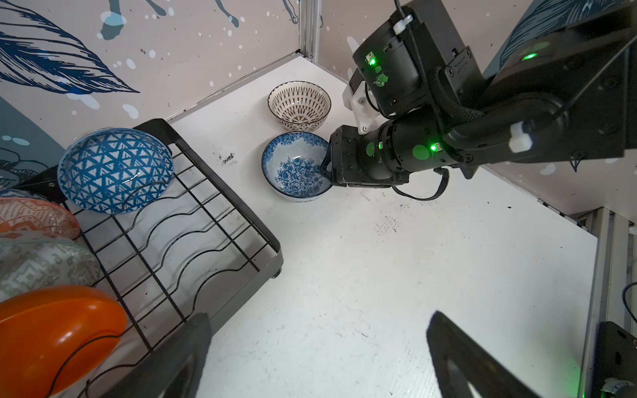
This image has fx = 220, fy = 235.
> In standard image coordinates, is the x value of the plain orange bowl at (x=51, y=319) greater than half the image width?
No.
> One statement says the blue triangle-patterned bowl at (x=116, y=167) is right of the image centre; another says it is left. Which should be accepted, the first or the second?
The second.
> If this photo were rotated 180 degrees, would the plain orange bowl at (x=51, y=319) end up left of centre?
No.
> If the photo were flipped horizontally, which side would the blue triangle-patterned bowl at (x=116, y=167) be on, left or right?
Right.
